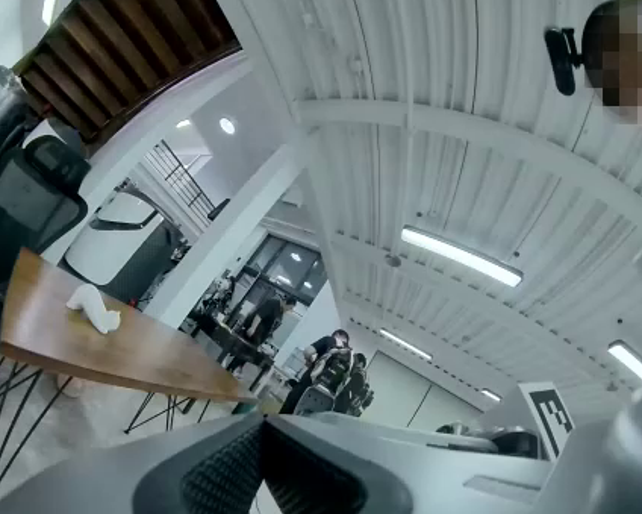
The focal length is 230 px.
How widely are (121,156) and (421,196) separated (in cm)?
250.6

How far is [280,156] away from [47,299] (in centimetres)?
216.1

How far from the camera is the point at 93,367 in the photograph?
26.0 cm

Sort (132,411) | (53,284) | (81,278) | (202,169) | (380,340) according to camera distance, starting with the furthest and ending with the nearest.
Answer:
(202,169) > (380,340) > (81,278) > (132,411) > (53,284)

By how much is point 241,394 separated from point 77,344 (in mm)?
702

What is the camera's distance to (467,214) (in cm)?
217.1

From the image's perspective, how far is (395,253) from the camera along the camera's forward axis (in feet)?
10.573

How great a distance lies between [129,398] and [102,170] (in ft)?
5.480

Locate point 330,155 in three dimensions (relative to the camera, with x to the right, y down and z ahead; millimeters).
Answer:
(134, -1106, 2522)

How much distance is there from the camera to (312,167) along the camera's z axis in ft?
8.116

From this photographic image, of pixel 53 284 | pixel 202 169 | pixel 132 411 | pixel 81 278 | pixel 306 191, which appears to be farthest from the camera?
pixel 202 169

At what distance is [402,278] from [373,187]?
5.319 feet

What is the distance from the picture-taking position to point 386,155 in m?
2.195

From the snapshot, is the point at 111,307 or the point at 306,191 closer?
the point at 111,307

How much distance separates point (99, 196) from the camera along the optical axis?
97.1cm

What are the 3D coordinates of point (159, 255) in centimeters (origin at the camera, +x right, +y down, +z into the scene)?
(-134.3, -6.3, 163.5)

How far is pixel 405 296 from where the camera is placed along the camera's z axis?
3.911m

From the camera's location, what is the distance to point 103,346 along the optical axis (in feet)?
1.161

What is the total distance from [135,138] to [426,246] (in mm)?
2559

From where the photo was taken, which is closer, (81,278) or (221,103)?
(81,278)

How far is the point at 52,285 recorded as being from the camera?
1.205 ft

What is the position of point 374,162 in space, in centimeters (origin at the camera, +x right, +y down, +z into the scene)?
(54.7, -93.0, 231.7)
